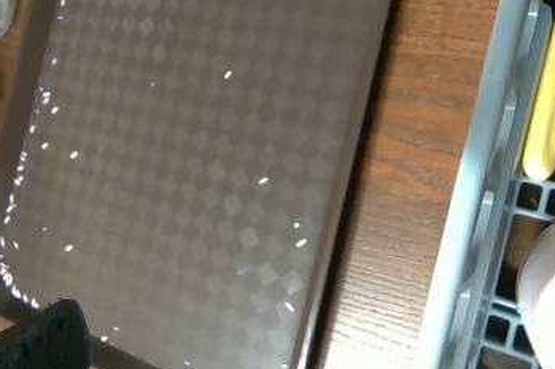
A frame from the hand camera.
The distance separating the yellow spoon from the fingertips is 18.2 centimetres.
